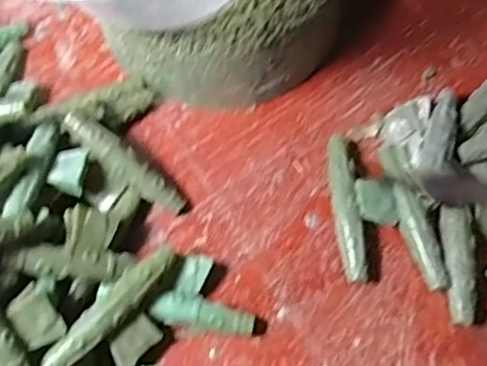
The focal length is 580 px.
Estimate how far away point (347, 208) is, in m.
0.218
